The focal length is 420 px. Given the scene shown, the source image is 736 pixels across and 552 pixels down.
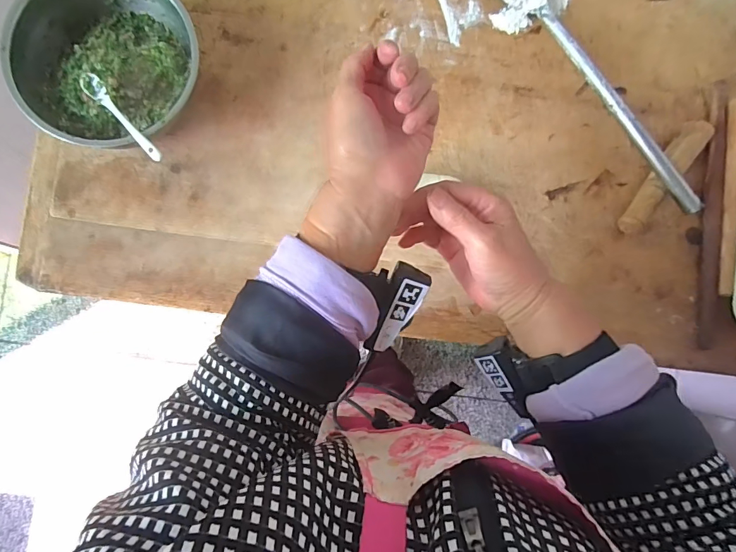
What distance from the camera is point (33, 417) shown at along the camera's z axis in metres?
1.289

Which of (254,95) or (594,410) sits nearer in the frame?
(594,410)

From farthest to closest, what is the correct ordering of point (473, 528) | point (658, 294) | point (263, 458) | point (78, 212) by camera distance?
point (658, 294) → point (78, 212) → point (263, 458) → point (473, 528)

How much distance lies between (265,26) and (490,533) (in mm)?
671

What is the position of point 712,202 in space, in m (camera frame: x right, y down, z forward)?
(0.510, -0.107, 0.687)

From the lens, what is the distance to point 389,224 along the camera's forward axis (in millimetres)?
305

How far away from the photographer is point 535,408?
340 millimetres

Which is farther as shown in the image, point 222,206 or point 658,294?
point 658,294

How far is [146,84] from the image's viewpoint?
523 millimetres

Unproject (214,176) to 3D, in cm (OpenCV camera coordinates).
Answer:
(-21.6, -13.8, 57.8)

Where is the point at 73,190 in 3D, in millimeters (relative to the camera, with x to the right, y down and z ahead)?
(-401, -115, 542)

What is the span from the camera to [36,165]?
0.527 meters

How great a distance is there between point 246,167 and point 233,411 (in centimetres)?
41.6

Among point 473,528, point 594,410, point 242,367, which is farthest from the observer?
point 594,410

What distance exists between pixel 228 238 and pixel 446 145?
34.8 centimetres

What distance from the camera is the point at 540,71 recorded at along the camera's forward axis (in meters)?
0.683

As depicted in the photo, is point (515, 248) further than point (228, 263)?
No

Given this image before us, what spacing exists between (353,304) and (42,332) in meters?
1.405

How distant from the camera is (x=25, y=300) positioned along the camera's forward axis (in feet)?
3.977

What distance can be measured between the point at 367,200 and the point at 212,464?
19.1cm

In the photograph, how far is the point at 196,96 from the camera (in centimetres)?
58.8

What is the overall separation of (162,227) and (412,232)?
37.4 centimetres

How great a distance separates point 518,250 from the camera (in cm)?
31.3
